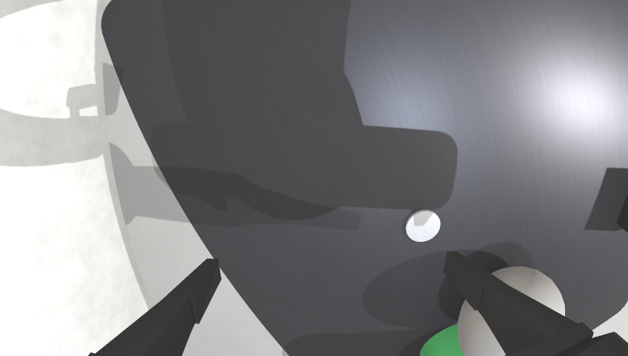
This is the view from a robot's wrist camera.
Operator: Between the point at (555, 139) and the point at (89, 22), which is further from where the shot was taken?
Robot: the point at (89, 22)
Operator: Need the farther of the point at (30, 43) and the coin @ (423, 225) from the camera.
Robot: the point at (30, 43)
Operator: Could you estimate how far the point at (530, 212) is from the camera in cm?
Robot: 12.7 centimeters
